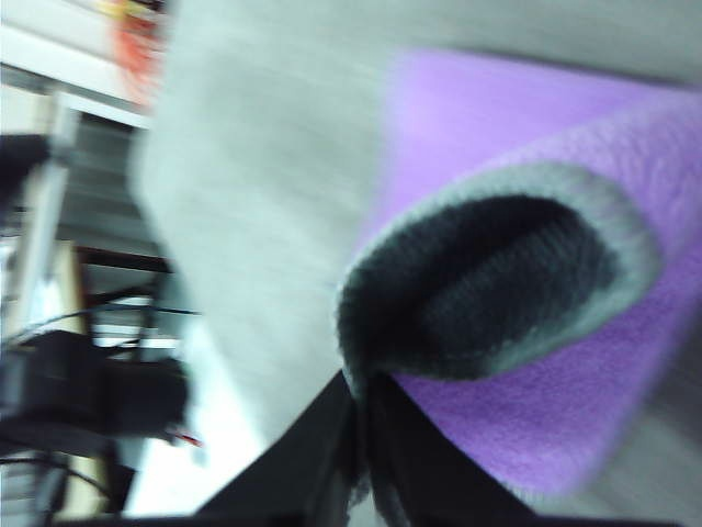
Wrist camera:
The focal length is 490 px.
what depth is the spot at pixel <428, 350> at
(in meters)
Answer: Approx. 0.129 m.
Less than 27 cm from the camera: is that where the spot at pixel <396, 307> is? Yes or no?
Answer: Yes.
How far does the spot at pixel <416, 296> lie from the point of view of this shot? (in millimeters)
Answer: Approx. 125 mm.
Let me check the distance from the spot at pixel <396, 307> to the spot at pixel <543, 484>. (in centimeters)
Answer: Approx. 8.8 cm.
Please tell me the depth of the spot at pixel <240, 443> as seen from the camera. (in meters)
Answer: Approx. 0.337 m.
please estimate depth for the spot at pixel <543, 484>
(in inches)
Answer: Approx. 6.4 in.
